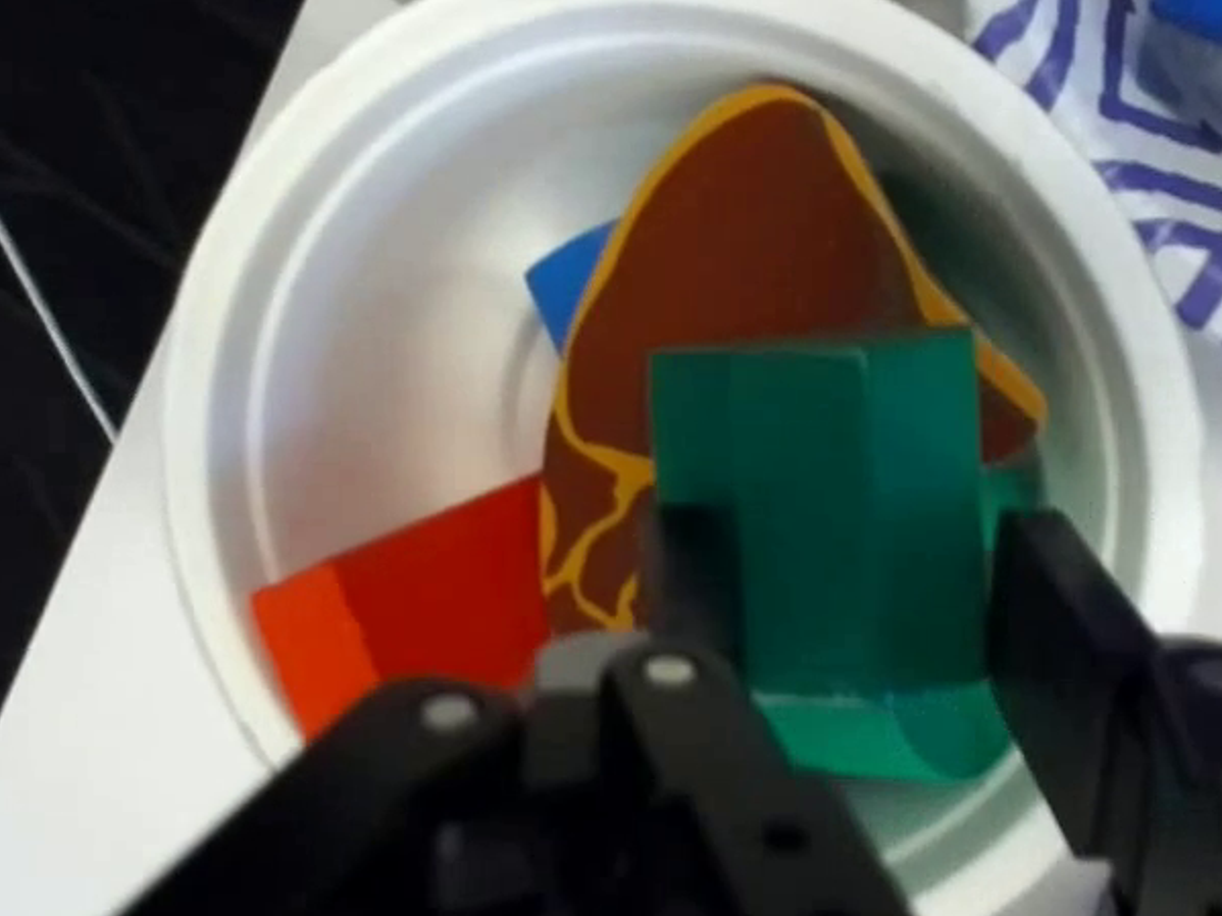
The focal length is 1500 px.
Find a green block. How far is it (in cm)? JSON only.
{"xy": [825, 447], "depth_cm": 16.8}
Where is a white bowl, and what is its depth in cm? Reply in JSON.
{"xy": [209, 415], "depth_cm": 23.0}
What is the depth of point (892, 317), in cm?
20.5
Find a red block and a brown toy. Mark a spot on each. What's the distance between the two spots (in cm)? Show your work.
Red block: pixel (445, 602), depth ≈ 22.8 cm
Brown toy: pixel (743, 243), depth ≈ 21.1 cm
Offset in the image plane ≈ 6.8 cm
Depth offset = 22.8 − 21.1 = 1.7 cm
Total distance = √(offset in the image plane² + depth offset²) = √(6.8² + 1.7²) = 7.0 cm
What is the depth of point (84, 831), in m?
0.351
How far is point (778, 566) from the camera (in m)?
0.171
